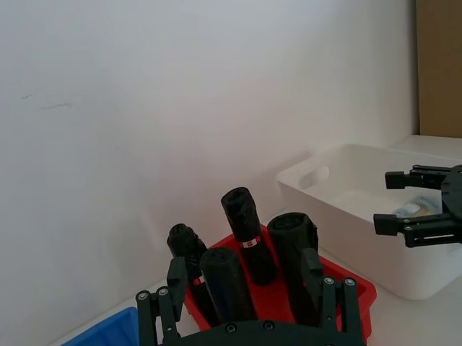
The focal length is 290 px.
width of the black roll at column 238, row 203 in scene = 3.9cm
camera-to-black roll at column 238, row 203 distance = 39.5cm
